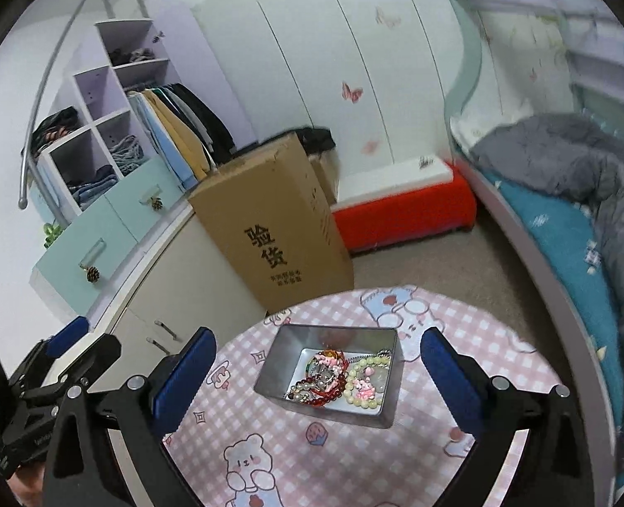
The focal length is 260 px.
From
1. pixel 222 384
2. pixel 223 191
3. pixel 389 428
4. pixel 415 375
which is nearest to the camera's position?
pixel 389 428

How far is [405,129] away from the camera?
1287 mm

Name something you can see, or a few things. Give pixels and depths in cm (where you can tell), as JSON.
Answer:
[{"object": "pink checked cloth", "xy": [318, 464], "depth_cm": 21.0}, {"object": "tall cardboard box", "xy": [272, 233], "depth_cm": 99.7}, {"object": "red bench", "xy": [401, 220], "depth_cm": 127.3}, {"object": "red bead bracelet", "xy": [322, 397]}, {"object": "grey metal tin", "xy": [272, 369], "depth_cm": 27.9}, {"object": "grey duvet", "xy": [567, 162]}]

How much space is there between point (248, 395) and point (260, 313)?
100.3 cm

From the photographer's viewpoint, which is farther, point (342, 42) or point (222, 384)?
point (342, 42)

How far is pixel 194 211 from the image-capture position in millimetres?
1000

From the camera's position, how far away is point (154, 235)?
0.89 meters

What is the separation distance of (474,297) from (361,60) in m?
1.32

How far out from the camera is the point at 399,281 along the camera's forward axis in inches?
49.49

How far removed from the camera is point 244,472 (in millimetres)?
222

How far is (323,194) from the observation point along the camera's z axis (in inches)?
46.90

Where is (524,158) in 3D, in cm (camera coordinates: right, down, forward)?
(91.2, -41.6, 76.0)

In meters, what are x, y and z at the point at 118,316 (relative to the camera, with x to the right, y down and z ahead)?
(-0.580, 0.183, 0.586)

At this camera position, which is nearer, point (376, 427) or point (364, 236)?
point (376, 427)

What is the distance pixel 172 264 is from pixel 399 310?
0.82 meters

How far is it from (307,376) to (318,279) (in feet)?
2.75

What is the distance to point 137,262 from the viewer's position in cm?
79.7

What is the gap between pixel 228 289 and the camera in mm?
1104
